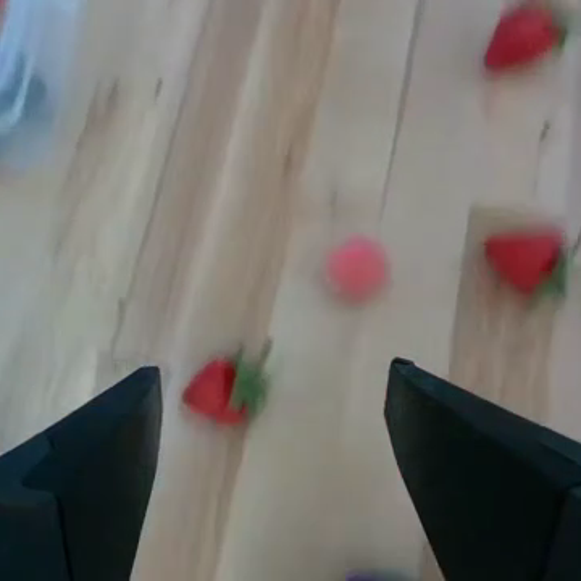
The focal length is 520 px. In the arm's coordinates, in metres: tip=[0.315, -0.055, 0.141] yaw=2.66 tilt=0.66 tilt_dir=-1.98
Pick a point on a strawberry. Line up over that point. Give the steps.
Strawberry: pixel (220, 388)
Where the gripper would land: (263, 431)
Offset right in the picture ≈ -0.019 m
Offset up in the picture ≈ 0.017 m
Picture right, in the arm's axes = (cos(yaw), sin(yaw)) = (cos(2.66), sin(2.66)) = (-0.886, 0.463)
Picture up, in the arm's axes = (-sin(yaw), cos(yaw)) = (-0.463, -0.886)
Move = offset right · picture right + offset up · picture up = -0.019 · (-0.886, 0.463) + 0.017 · (-0.463, -0.886) = (0.009, -0.024) m
Goal = tip + move = (0.315, -0.055) + (0.009, -0.024) = (0.324, -0.079) m
Length of the move = √(0.009² + (-0.024)²) = 0.026 m
Lined up before moving (within 0.02 m)? 0.026 ≥ 0.02, so no
